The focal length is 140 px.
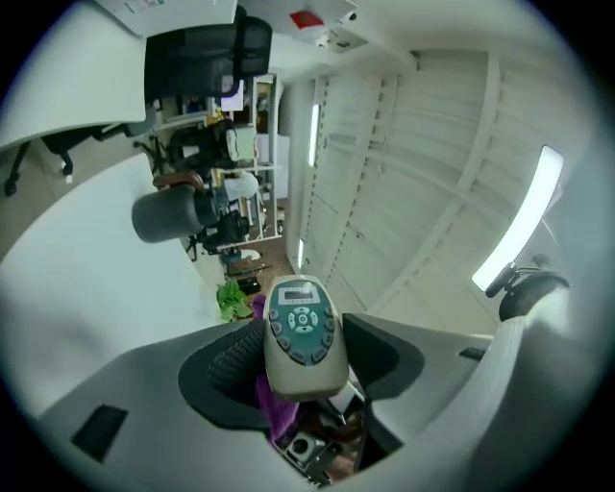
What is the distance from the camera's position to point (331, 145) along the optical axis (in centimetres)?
271.7

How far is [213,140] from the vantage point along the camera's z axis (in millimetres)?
1117

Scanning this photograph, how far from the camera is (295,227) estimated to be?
4.84 metres

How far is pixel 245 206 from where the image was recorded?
3.18m

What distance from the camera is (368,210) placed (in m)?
2.29

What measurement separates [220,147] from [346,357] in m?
1.75

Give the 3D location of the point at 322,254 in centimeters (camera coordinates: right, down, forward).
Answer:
(47.6, 30.8, 406.3)

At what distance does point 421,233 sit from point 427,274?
1.716ft

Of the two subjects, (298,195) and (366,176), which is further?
(298,195)

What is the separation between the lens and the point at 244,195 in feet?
8.48

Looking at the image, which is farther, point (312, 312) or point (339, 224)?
point (339, 224)

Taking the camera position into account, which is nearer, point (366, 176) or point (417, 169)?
point (417, 169)

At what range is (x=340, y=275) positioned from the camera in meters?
3.42

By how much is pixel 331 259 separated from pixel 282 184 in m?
2.74

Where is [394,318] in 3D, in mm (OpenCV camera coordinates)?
(1450, 1231, 2000)

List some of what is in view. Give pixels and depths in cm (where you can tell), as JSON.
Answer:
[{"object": "remote", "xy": [304, 334], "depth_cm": 7.8}, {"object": "cloth", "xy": [280, 408]}]

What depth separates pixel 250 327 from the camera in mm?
75

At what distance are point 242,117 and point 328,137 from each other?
190.8 centimetres
